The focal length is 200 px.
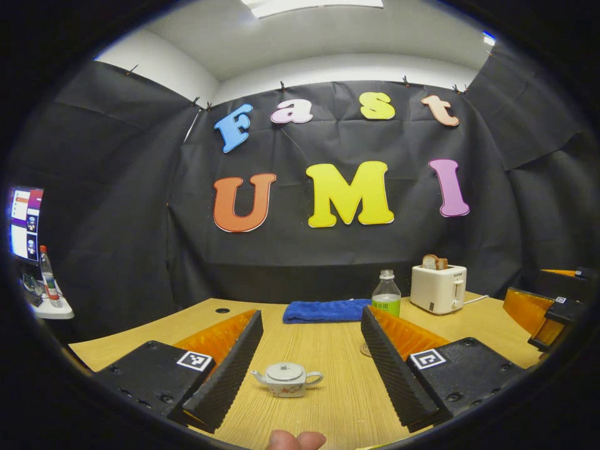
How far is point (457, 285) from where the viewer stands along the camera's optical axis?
0.40m

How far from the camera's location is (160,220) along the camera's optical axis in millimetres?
803

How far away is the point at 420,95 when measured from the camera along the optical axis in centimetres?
77.3

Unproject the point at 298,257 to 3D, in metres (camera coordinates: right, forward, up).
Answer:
(-0.006, 0.726, -0.137)

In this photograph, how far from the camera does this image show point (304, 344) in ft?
1.28

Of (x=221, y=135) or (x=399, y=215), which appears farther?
(x=221, y=135)

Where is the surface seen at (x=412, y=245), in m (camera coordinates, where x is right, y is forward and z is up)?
(0.425, 0.665, -0.086)

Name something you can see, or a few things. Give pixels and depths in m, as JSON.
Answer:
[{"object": "desk", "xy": [323, 350], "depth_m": 0.352}]

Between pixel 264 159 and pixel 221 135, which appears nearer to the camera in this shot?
pixel 264 159

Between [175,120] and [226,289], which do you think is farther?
[175,120]

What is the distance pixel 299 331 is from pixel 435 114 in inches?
49.60

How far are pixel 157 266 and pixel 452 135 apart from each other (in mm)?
1599

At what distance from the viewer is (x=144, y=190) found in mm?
726

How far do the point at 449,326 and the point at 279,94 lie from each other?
55.98 inches

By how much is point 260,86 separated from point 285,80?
18.8 cm

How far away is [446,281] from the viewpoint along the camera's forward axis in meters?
0.41

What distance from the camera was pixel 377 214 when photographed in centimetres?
71.1

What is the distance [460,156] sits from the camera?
0.65 meters
